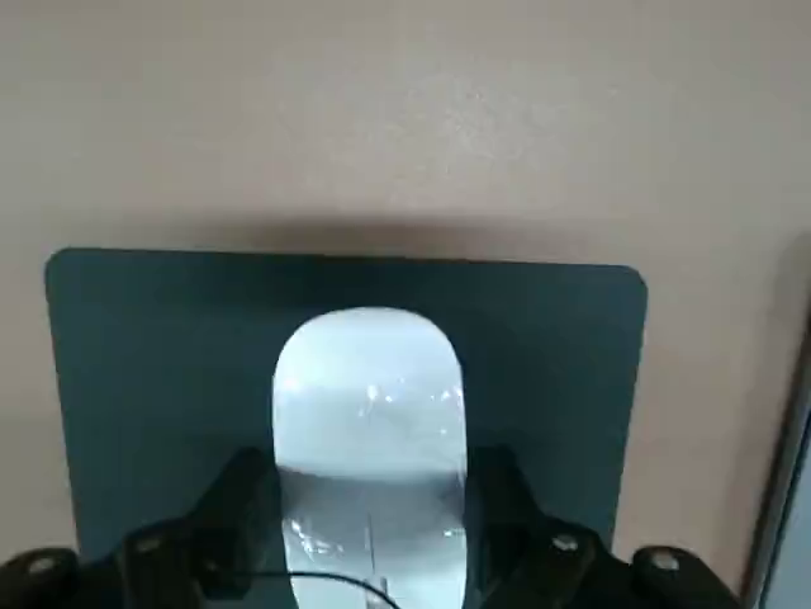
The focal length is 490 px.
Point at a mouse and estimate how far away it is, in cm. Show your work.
Pixel: (369, 395)
Edges: (369, 307), (369, 582)
Span in pixels = 582 - 307 = 275 px
Real span ≈ 8.0 cm
Distance = focal length × real span / span in pixels = 490 × 8.0 / 275 = 14.3 cm
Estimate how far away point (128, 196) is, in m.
0.17
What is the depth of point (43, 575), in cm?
8.5
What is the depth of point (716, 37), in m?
0.16
